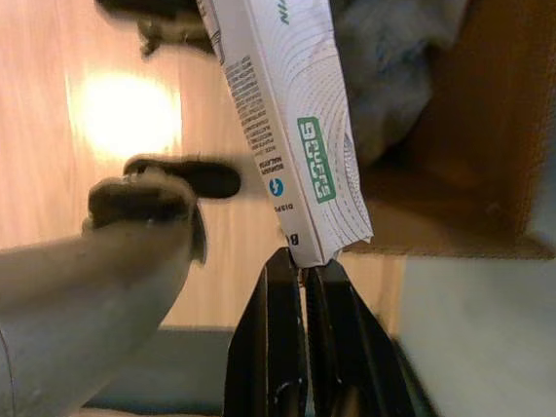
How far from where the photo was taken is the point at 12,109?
60.2 centimetres

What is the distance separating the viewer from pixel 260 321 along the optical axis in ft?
0.252

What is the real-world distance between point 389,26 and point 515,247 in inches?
9.63

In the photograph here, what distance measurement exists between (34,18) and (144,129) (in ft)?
0.702

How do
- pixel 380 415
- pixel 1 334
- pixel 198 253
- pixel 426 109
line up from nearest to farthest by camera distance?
1. pixel 380 415
2. pixel 1 334
3. pixel 198 253
4. pixel 426 109

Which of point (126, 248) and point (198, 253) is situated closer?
point (126, 248)

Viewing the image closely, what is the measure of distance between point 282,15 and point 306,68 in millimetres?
13

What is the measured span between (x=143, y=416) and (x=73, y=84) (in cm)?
50.2

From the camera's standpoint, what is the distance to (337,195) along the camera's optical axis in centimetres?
10.0

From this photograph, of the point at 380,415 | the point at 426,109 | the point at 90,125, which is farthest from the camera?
the point at 90,125

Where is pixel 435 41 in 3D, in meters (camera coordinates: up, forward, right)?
(0.169, 0.408, 0.160)

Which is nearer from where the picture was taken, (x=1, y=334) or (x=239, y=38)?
(x=239, y=38)

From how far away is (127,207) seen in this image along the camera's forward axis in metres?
0.294

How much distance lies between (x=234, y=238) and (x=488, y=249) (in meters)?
0.460

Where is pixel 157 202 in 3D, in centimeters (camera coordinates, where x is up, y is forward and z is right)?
(0.5, 30.6, -9.4)

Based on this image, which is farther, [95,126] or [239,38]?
[95,126]

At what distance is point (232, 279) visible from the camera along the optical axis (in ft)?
2.254

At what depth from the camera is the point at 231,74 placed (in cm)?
9.1

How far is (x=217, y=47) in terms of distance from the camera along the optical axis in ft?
0.297

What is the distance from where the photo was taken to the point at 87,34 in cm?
57.2

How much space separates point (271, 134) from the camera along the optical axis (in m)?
0.091

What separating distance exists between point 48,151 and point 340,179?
65.1cm

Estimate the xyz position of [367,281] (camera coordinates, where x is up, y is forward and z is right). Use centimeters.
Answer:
(-12.8, 69.9, 15.7)
